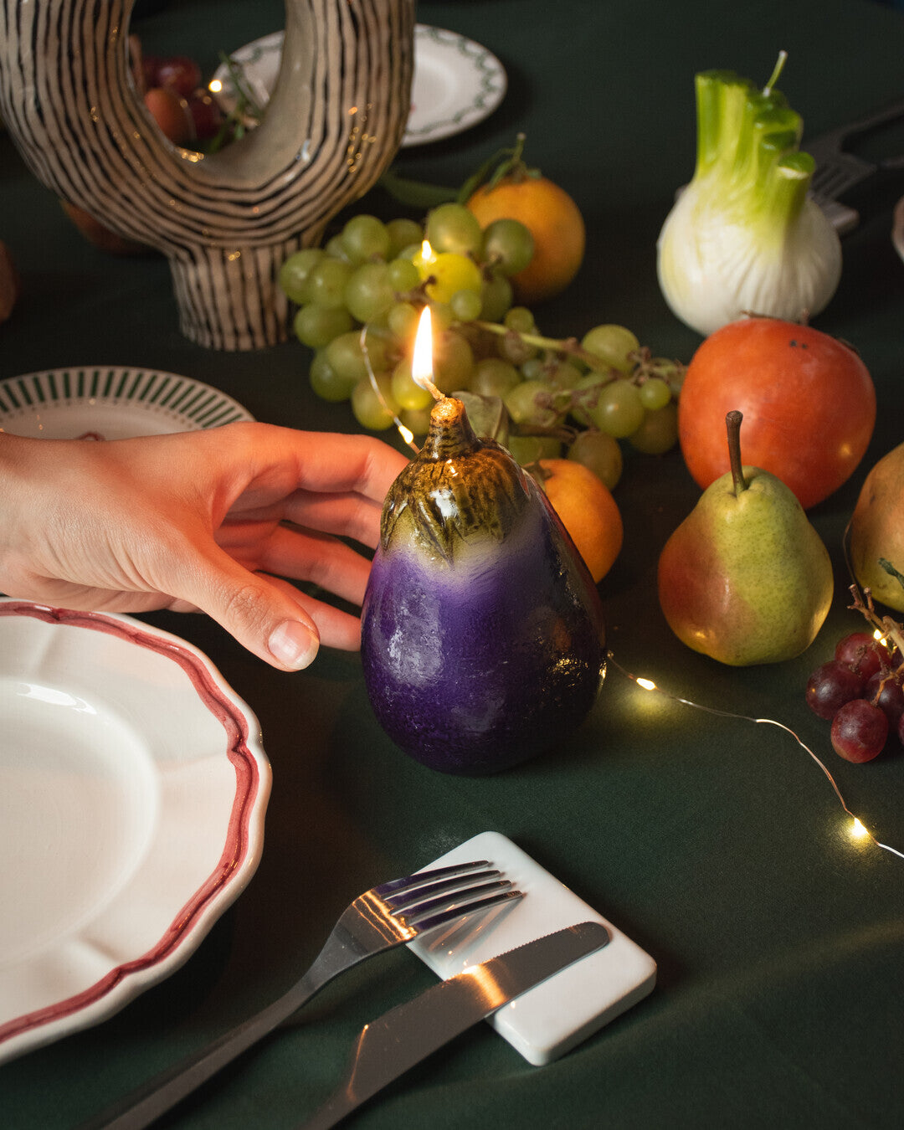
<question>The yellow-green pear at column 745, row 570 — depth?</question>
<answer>Depth: 0.544 m.</answer>
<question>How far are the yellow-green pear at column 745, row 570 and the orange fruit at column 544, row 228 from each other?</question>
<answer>Around 0.252 m, point to point.</answer>
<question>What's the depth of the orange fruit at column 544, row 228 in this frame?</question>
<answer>Close to 0.728 m.</answer>
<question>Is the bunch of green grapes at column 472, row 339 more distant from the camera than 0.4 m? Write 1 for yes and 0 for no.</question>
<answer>1</answer>
